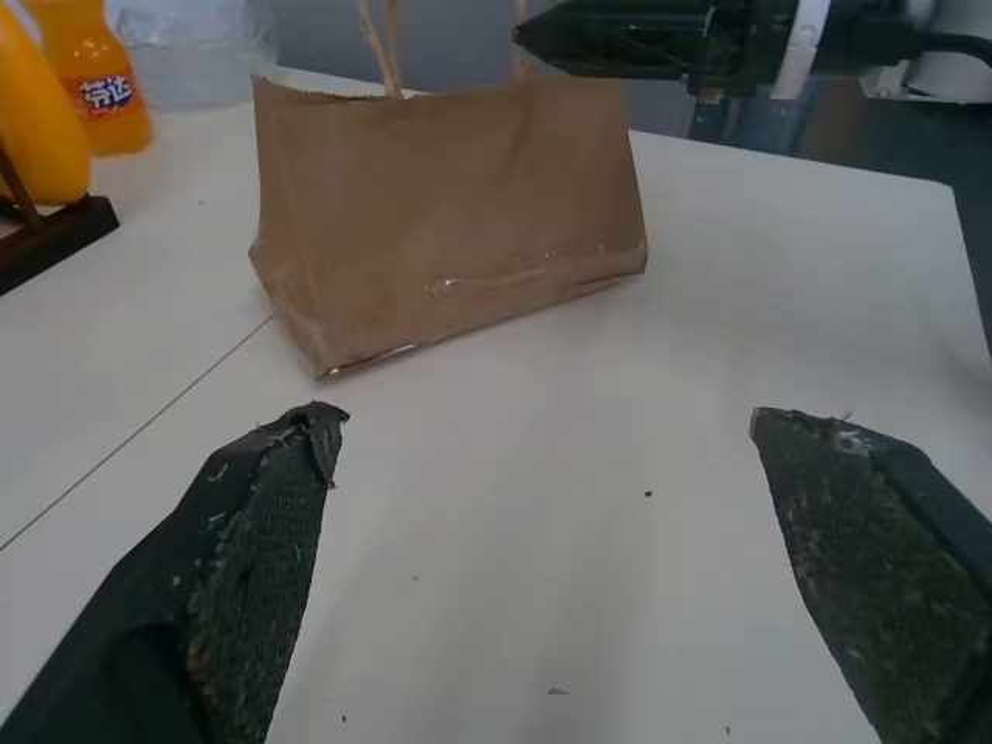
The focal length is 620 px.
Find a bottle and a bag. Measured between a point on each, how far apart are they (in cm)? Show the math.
Bottle: pixel (90, 62), depth ≈ 47.6 cm
Bag: pixel (425, 217), depth ≈ 30.4 cm
Difference across the image ≈ 32.6 cm
Depth difference = 47.6 - 30.4 = 17.2 cm
Distance = √(difference across the image² + depth difference²) = √(32.6² + 17.2²) = 36.9 cm
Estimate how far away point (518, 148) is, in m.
0.312
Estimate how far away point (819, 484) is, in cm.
8.3
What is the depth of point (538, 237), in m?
0.337
